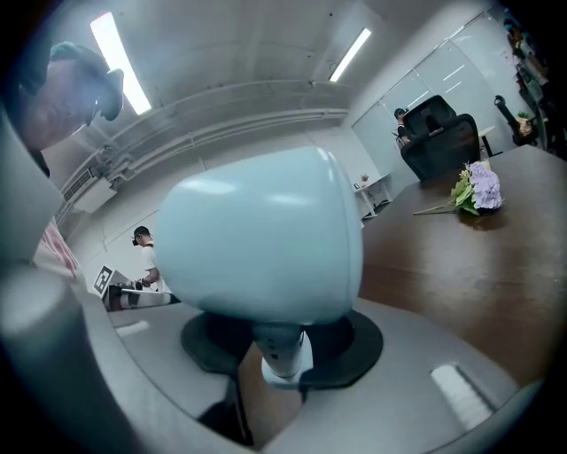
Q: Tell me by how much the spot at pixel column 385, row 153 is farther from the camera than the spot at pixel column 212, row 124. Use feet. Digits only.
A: 1
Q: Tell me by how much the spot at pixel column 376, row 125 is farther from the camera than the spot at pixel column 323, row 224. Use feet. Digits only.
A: 8
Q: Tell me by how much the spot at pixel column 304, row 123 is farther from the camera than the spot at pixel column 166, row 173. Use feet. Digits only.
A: 3
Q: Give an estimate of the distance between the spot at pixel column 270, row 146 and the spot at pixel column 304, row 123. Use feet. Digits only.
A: 4
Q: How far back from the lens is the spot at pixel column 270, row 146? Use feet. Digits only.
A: 9
